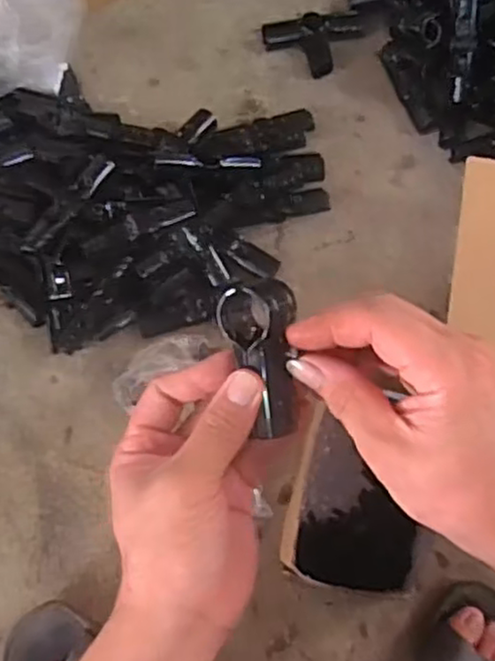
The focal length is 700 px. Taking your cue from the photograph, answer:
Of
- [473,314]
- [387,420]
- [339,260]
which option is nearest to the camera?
[387,420]

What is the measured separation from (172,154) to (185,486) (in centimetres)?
56.8

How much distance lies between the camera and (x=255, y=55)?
0.942 meters

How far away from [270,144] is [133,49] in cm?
25.7

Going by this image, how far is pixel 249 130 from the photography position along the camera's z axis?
0.882 metres

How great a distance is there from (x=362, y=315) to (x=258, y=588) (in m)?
0.501

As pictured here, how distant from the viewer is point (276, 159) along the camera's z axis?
0.857 m

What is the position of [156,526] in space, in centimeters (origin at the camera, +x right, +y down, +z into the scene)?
(-4.3, 9.3, 33.3)

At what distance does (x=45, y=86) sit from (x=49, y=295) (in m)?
0.282

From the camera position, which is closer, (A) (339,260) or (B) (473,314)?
(B) (473,314)

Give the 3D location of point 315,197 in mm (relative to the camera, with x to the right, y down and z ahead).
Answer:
(83, -164, 858)

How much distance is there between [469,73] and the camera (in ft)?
2.883

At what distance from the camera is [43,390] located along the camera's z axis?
2.586 feet

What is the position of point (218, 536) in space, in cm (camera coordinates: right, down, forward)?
(-1.4, 10.0, 34.0)

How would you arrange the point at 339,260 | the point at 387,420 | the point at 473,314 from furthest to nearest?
the point at 339,260 > the point at 473,314 > the point at 387,420

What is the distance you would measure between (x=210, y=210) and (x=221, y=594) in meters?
0.542

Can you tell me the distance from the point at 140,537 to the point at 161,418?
69mm

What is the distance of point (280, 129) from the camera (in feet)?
2.863

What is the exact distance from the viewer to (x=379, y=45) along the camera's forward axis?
95.9 cm

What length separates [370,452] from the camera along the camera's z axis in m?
0.335

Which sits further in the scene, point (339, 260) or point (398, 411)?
point (339, 260)

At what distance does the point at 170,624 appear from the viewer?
32.8 cm
